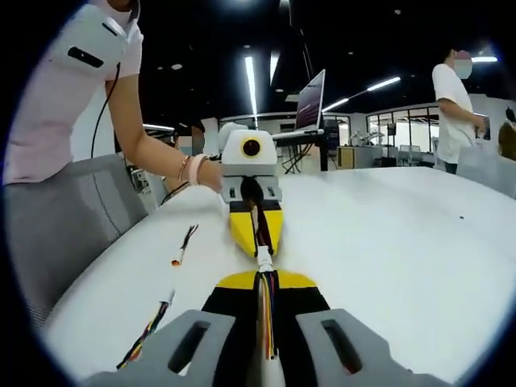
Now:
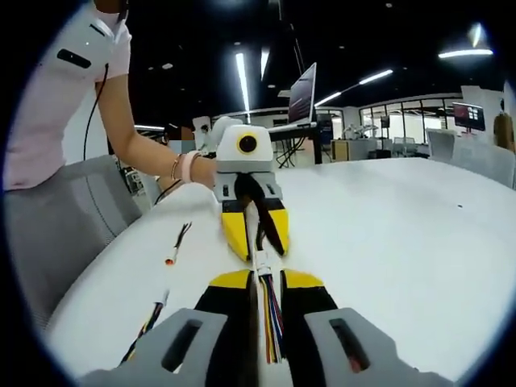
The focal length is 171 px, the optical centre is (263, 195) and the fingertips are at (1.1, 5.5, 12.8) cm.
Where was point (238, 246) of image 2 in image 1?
[245, 244]
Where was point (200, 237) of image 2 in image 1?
[206, 239]
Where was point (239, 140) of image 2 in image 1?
[243, 144]
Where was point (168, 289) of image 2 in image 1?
[174, 289]
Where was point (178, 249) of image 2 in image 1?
[184, 250]
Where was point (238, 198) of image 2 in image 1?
[244, 199]
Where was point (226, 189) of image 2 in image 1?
[233, 191]
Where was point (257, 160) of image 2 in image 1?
[260, 164]
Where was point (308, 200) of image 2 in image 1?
[312, 205]
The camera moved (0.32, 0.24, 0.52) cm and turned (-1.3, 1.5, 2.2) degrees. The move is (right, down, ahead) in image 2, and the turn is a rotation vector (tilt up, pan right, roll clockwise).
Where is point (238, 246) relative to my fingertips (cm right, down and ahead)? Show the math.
In image 1: (245, 244)
Lens distortion: small
With the camera's turn undone = (245, 244) rotated by (1.3, -1.5, -2.2) degrees = (242, 241)
Parallax in y = 241 − 246 = -5 px, too small to triangulate
Depth by eye ≈ 14.5 cm
Right of the camera ≈ -2.2 cm
Down from the camera ≈ 4.5 cm
From the fingertips = (right, down, depth) − fingertips = (-2.2, 4.5, 14.5) − (1.1, 5.5, 12.8) = (-3.3, -1.0, 1.7) cm
Is that point where the fingertips would close? no
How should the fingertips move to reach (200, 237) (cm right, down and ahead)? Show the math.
In image 1: (206, 239)
Lens distortion: small
With the camera's turn undone = (206, 239) rotated by (1.3, -1.5, -2.2) degrees = (203, 238)
Parallax in x = 203 − 200 = 3 px, too small to triangulate
Depth by eye ≈ 20.0 cm
Right of the camera ≈ -7.9 cm
Down from the camera ≈ 5.2 cm
From the fingertips = (right, down, depth) − fingertips = (-7.9, 5.2, 20.0) − (1.1, 5.5, 12.8) = (-9.0, -0.3, 7.2) cm
Is that point where the fingertips would close? no
